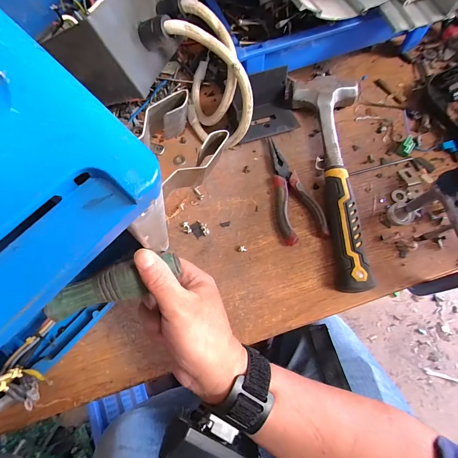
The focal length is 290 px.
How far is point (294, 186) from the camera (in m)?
0.369
